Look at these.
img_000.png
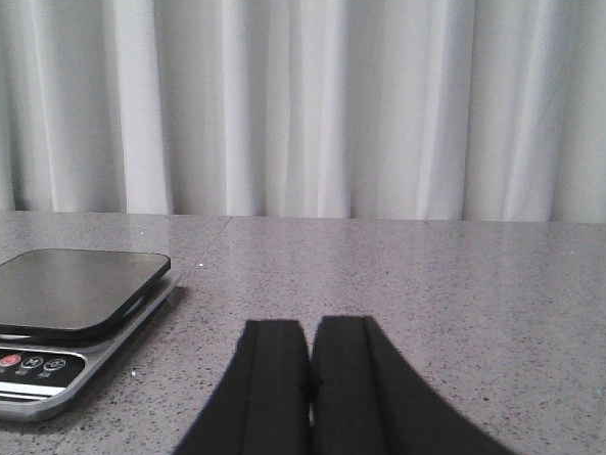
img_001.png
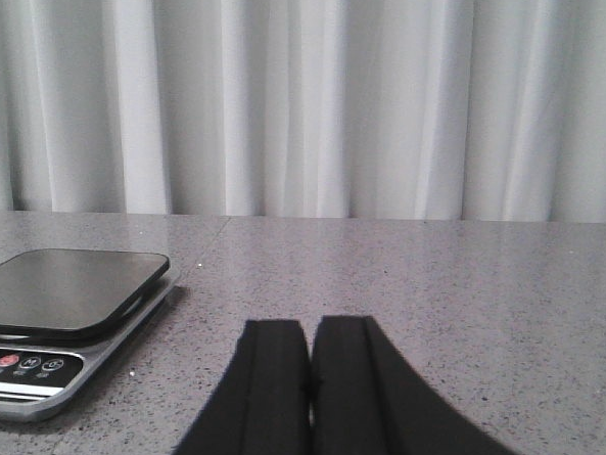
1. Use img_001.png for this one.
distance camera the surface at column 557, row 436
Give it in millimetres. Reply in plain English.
I'd say 288 mm.
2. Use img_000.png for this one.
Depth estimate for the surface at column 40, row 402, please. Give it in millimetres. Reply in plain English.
It's 278 mm away.
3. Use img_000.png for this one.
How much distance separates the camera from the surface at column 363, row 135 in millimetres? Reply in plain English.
Roughly 724 mm from the viewpoint.
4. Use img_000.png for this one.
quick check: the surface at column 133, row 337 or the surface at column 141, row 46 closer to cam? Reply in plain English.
the surface at column 133, row 337
